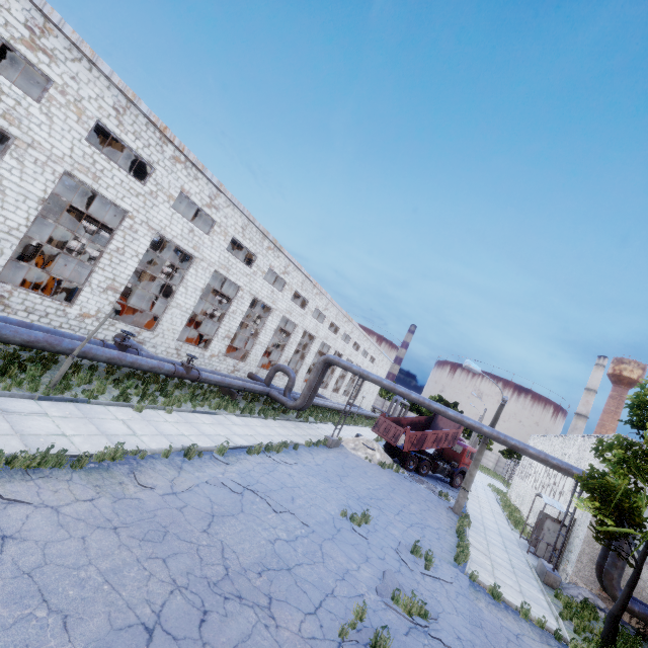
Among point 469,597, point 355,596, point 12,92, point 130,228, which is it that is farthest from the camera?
point 130,228

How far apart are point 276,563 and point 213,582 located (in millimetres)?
1783

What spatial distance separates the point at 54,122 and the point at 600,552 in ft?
97.6

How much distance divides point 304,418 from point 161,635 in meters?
20.1

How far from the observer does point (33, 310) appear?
45.5 feet

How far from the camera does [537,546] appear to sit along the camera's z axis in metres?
18.4

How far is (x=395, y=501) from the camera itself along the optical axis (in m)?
15.9

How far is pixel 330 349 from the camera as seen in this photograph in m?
39.4

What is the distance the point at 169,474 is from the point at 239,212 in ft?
55.1

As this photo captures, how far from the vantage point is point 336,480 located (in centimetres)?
1483

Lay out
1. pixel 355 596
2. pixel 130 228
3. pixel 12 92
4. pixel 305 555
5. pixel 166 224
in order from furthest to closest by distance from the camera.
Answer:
pixel 166 224, pixel 130 228, pixel 12 92, pixel 305 555, pixel 355 596

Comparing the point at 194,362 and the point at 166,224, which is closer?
the point at 166,224

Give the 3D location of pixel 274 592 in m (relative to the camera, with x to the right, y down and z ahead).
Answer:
(-0.97, 5.29, 6.38)

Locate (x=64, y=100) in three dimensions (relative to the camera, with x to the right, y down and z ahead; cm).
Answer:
(-996, -856, 1242)

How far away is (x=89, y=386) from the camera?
11891mm

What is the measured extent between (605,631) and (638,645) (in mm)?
1897

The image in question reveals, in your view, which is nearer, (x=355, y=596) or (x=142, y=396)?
(x=355, y=596)

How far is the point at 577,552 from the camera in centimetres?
1625

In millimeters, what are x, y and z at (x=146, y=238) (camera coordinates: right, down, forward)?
(-9178, -4419, 16734)

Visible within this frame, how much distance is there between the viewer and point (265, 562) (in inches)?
280

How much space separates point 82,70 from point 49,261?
19.7 meters

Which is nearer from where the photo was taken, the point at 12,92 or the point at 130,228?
the point at 12,92

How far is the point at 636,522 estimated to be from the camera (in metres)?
11.4
